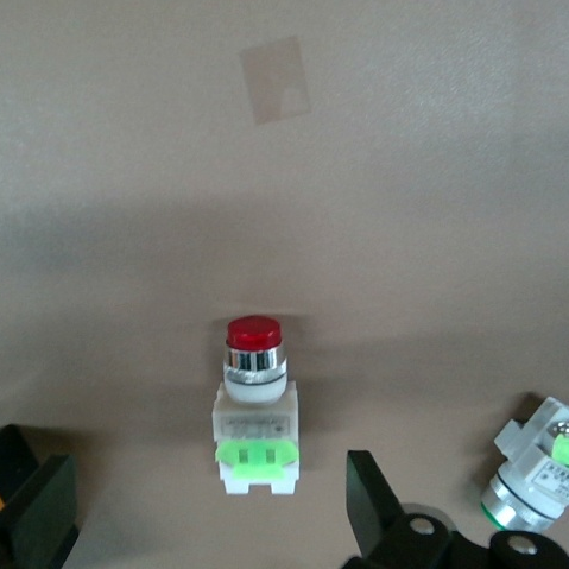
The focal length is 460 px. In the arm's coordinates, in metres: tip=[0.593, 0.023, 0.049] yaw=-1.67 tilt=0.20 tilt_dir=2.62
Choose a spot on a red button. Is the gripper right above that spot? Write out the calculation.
Red button: pixel (259, 409)
Spot straight below the gripper: (224, 412)
Offset right in the image ~ 0.015 m
Offset up in the image ~ 0.001 m
Image right, in the arm's axes = (cos(yaw), sin(yaw)) = (cos(-1.67), sin(-1.67)) = (-0.099, -0.995)
Image up, in the arm's axes = (-sin(yaw), cos(yaw)) = (0.995, -0.099)
Move = offset right * image right + offset up * image up = 0.015 * (-0.099, -0.995) + 0.001 * (0.995, -0.099) = (0.000, -0.015) m
Goal = tip + move = (0.593, 0.023) + (0.000, -0.015) = (0.593, 0.008) m
Distance to move = sqrt(0.000**2 + (-0.015)**2) = 0.015 m
Lined up (within 0.02 m)? 0.015 < 0.02, so yes
